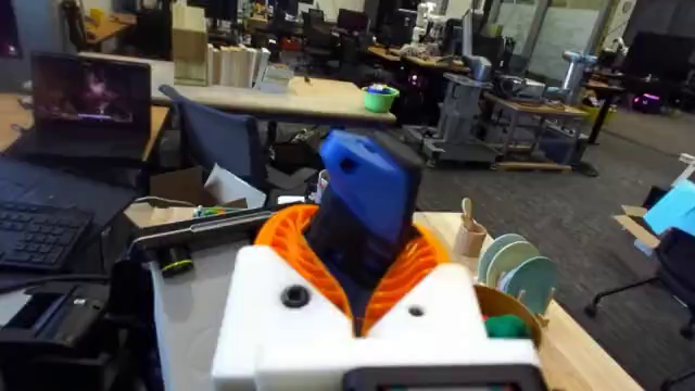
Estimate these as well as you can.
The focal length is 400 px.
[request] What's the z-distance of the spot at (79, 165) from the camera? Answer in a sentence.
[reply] Measured from the camera, the spot at (79, 165) is 117 cm away.
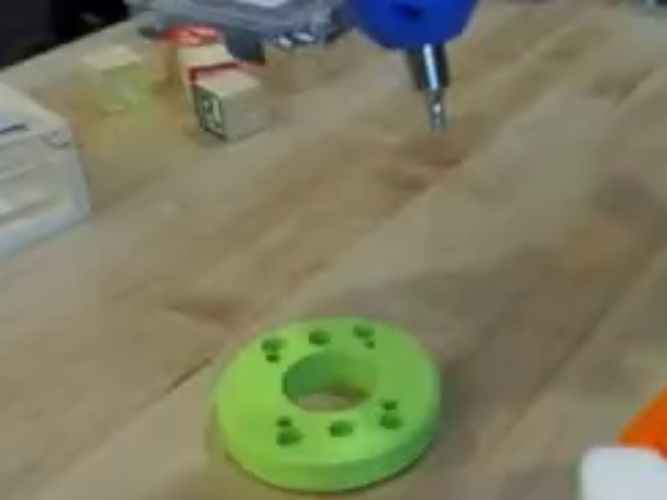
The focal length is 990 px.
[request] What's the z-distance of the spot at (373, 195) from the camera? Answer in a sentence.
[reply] Measured from the camera, the spot at (373, 195) is 56 cm away.
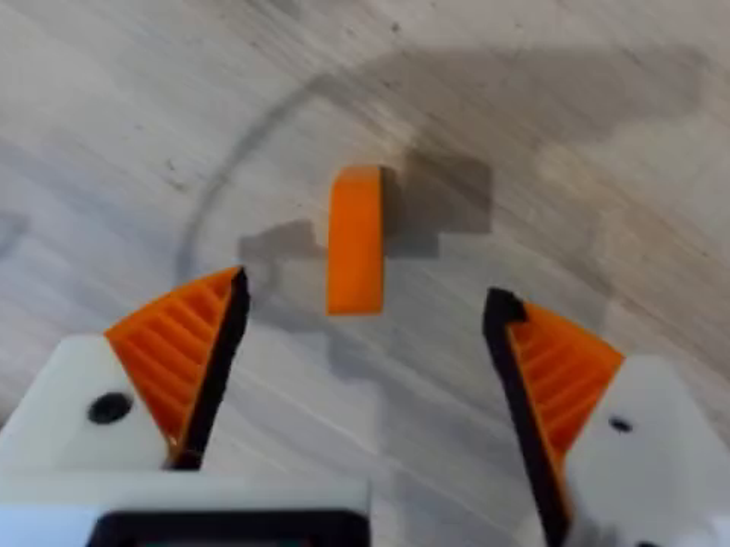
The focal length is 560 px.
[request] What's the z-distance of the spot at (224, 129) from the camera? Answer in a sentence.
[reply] Measured from the camera, the spot at (224, 129) is 26 cm away.
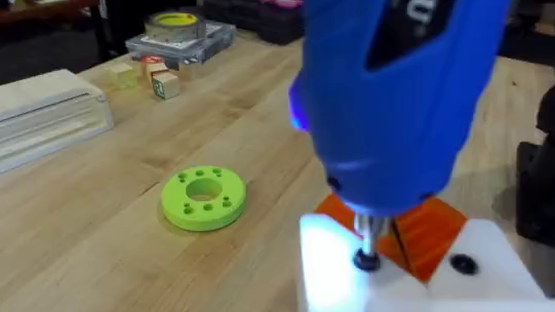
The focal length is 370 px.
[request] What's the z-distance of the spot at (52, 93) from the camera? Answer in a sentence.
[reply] Measured from the camera, the spot at (52, 93) is 48 cm away.
